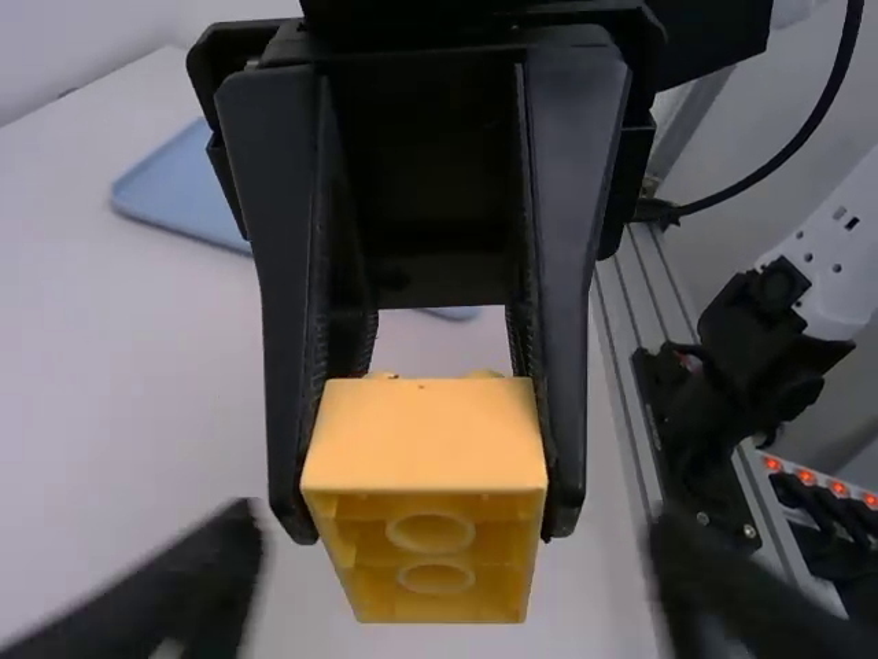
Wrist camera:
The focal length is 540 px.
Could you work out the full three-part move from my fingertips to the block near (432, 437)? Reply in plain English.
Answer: Move 0.3 cm left, 2.9 cm up and 1.3 cm back.
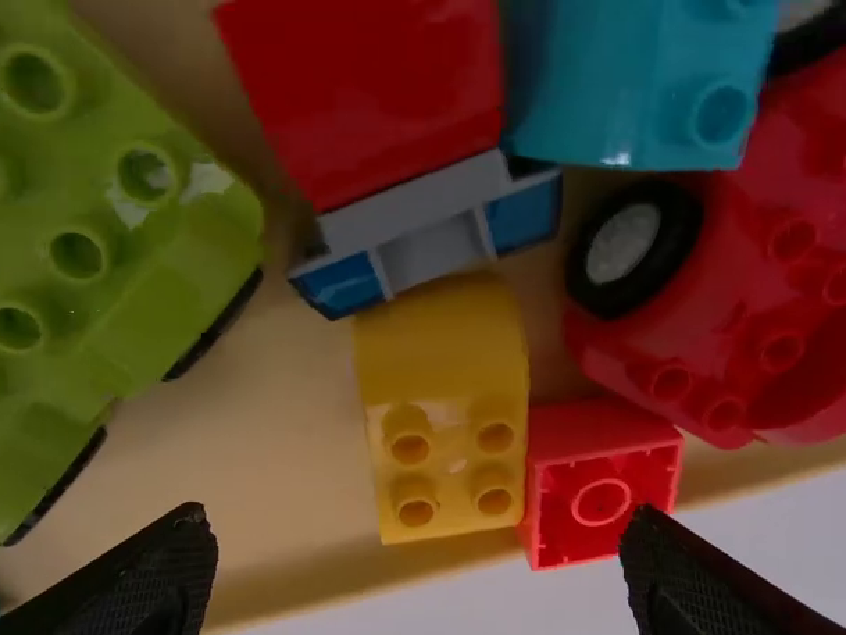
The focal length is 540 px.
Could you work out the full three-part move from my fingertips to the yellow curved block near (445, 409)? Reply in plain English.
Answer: Move 0.6 cm right, 1.5 cm up and 1.7 cm forward.
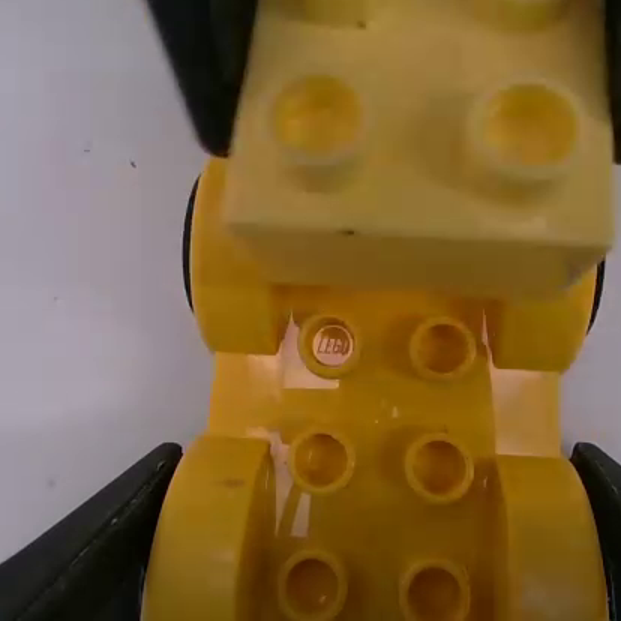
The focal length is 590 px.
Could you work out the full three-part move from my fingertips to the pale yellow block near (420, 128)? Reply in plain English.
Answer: Move 0.4 cm right, 6.1 cm up and 2.0 cm back.
